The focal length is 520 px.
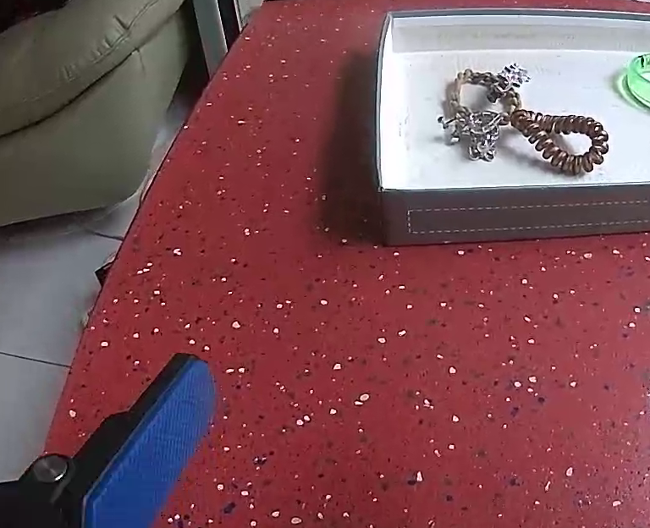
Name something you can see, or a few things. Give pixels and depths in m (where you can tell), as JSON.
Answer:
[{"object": "cream sofa", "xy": [28, 85], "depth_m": 0.796}, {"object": "brown spiral hair tie", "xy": [563, 139]}, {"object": "grey tray", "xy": [612, 211], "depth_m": 0.221}, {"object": "red table", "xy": [493, 391], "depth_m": 0.197}]

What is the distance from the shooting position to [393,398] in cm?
20.4

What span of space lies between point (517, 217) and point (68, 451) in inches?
9.36

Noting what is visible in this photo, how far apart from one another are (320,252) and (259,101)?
163mm

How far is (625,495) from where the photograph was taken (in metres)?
0.16

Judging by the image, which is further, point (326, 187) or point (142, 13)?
point (142, 13)

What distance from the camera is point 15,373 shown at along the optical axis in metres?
0.94

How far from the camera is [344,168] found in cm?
30.5

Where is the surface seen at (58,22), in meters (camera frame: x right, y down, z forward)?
(-0.510, -0.411, 0.793)

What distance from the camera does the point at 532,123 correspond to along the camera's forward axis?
0.27 m

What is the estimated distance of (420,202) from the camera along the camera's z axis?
23.1 centimetres

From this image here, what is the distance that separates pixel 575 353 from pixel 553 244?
0.06 meters

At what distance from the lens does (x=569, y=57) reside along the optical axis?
347 mm

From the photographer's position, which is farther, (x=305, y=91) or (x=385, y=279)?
(x=305, y=91)

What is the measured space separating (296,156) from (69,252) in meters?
1.00

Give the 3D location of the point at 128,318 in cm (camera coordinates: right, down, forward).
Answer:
(-10.3, 3.0, 25.7)

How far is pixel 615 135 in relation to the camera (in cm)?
27.8
